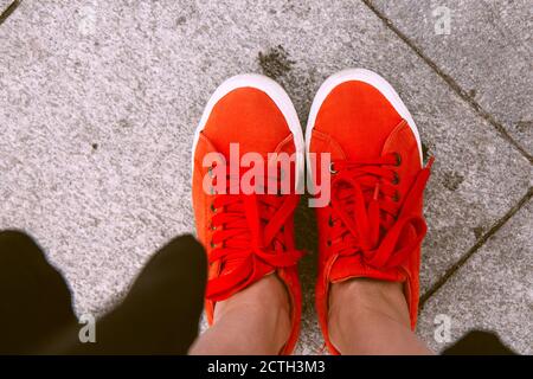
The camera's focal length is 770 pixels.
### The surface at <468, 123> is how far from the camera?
27.2 in

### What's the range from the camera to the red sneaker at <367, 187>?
26.7 in

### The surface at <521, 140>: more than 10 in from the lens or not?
yes

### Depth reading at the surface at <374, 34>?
27.2 in

